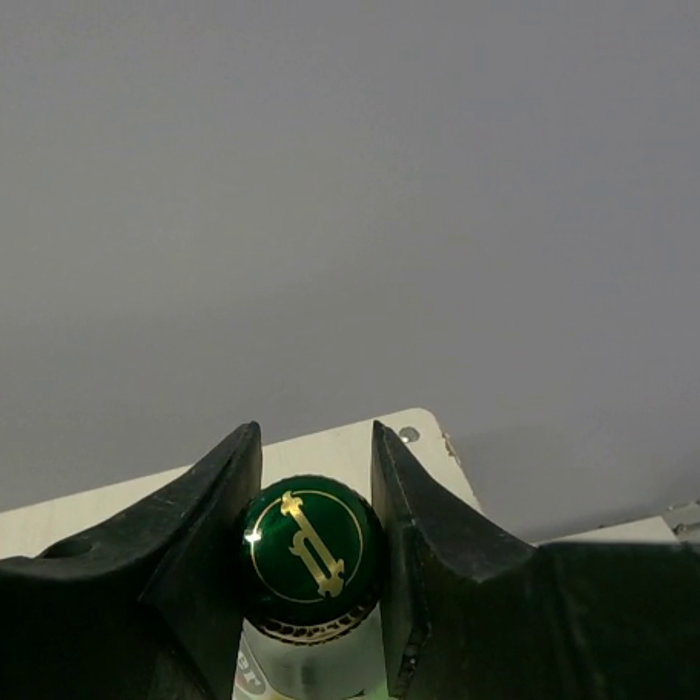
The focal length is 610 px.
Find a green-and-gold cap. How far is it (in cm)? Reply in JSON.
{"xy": [312, 533], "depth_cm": 10.9}
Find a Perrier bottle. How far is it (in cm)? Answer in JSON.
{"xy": [312, 668], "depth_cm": 12.4}
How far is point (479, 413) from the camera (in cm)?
51.7
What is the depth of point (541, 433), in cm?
55.1
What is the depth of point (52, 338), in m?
0.390
